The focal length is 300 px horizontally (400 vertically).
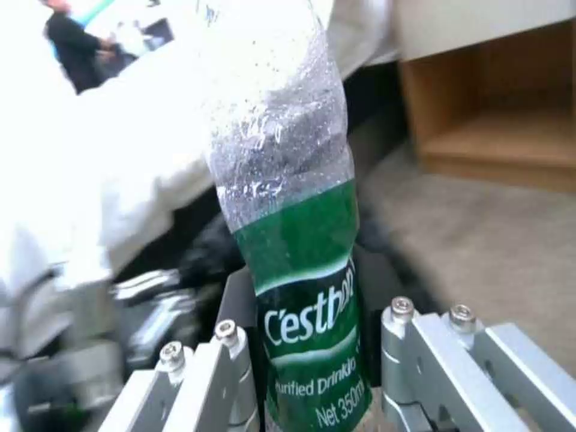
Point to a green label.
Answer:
[306,299]

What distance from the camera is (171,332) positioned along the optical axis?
24.8 cm

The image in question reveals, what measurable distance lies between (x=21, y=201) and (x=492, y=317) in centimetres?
81.1

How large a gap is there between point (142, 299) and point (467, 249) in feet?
2.05

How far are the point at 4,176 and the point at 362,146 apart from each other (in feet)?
2.96

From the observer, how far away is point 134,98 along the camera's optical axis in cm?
55.8

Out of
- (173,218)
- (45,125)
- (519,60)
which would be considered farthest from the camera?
(519,60)

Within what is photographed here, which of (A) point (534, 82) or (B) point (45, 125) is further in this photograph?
(A) point (534, 82)

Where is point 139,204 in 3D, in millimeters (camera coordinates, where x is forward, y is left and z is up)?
(574, 291, 11)

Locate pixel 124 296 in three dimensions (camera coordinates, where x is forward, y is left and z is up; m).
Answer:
(0.242, 0.135, -0.052)

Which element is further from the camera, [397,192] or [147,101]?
[397,192]

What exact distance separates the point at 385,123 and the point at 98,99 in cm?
89.9

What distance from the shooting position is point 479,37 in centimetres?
61.3

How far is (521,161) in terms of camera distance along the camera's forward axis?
0.65 m

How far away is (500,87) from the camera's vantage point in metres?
0.89

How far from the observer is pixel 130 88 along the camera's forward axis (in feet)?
1.84

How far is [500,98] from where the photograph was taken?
86.8 cm

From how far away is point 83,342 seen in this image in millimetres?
225
